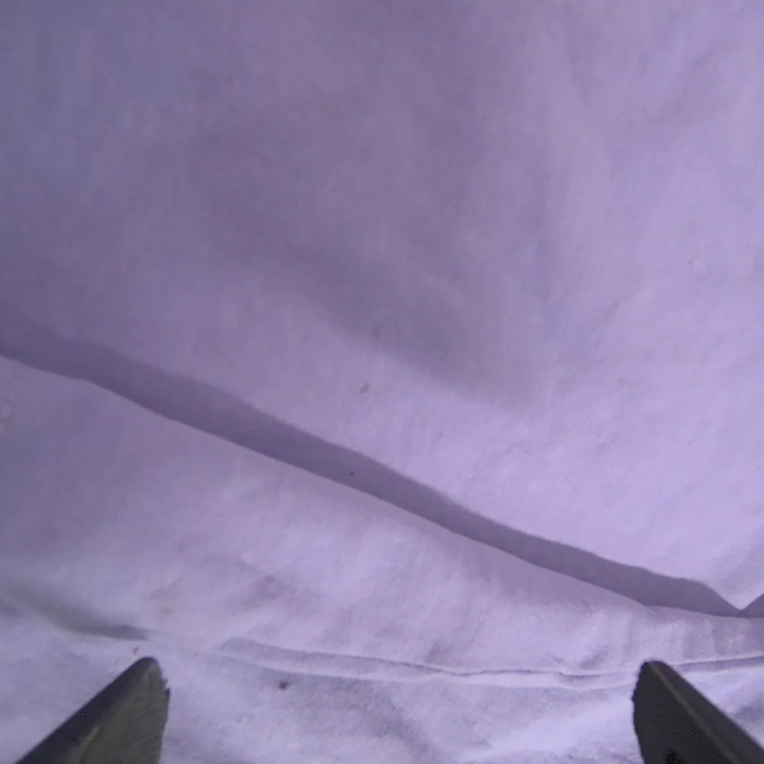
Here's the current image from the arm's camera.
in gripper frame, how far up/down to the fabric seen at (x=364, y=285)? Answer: You'd move 0.064 metres up.
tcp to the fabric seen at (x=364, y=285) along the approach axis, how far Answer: Around 0.042 metres to go.
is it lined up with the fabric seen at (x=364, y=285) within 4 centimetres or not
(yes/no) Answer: No.
